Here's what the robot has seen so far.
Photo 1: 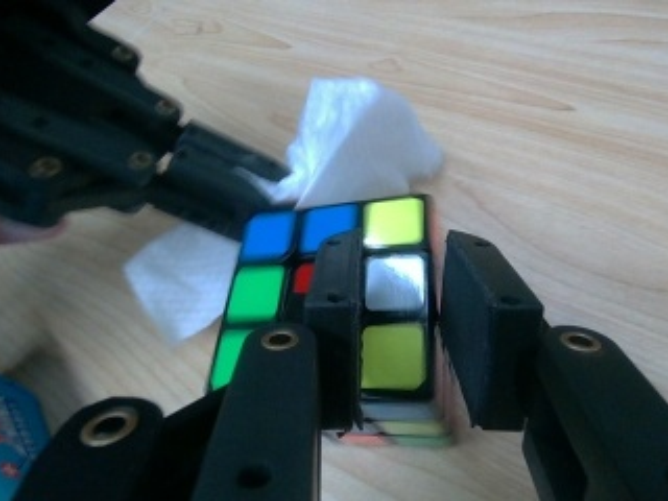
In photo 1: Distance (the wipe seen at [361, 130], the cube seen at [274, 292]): 7.0 cm.
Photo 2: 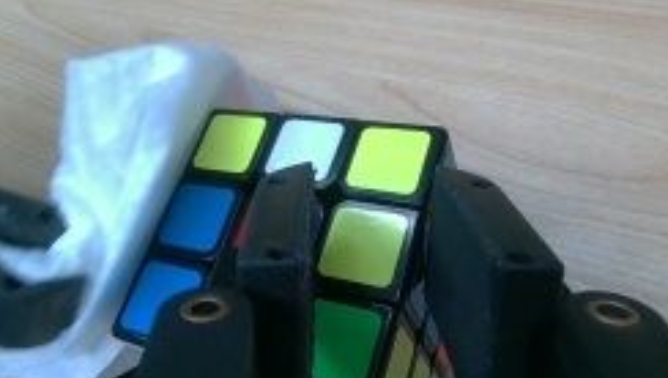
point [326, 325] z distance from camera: 9.1 cm.
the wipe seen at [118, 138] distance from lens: 10.5 cm.
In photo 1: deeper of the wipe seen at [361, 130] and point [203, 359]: Point [203, 359].
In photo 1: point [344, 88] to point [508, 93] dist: 10.3 cm.
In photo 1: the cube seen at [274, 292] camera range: 10.1 cm.
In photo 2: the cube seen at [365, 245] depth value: 9.4 cm.
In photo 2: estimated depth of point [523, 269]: 7.1 cm.
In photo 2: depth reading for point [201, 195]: 10.9 cm.
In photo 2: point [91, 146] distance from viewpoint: 11.1 cm.
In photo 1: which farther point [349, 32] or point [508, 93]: Point [349, 32].
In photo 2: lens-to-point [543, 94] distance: 18.0 cm.
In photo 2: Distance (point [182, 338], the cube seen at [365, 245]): 3.9 cm.
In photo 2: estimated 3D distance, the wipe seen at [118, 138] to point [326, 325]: 5.0 cm.
